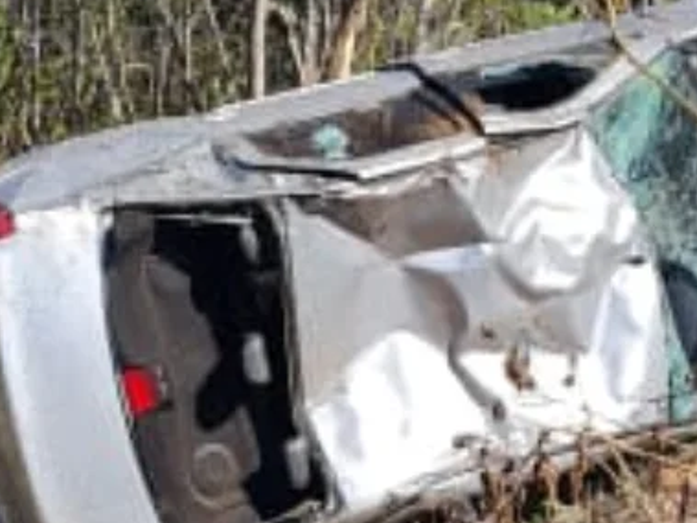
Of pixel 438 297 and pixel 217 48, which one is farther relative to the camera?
pixel 217 48

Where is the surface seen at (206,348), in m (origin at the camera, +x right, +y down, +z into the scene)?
(-0.35, 0.21, 5.82)

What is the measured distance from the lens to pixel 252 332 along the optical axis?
582 cm

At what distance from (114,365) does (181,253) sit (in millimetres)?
367

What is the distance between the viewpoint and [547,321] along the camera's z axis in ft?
19.8

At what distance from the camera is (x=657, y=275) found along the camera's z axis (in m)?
6.26

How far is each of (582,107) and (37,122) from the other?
127 inches

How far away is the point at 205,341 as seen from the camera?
19.1ft

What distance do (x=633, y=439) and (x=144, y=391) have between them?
1250 millimetres

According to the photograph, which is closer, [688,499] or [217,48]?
[688,499]

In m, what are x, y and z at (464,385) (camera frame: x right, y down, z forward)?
(0.29, 0.31, 5.95)

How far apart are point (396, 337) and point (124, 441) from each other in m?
0.75

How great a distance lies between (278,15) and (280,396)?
2.87 m

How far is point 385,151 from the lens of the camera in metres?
6.08

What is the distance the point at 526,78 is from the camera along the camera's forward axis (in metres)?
6.57

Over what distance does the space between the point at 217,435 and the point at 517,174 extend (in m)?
1.03

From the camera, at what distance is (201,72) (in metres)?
9.02

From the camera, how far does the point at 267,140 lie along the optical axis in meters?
6.06

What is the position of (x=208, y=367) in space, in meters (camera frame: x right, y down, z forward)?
(-0.34, 0.26, 5.81)

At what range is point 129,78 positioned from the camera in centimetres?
912

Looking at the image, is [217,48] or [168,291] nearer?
[168,291]
